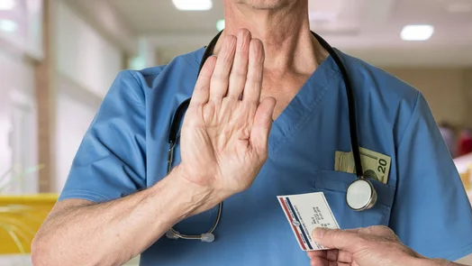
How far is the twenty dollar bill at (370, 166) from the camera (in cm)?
113.8
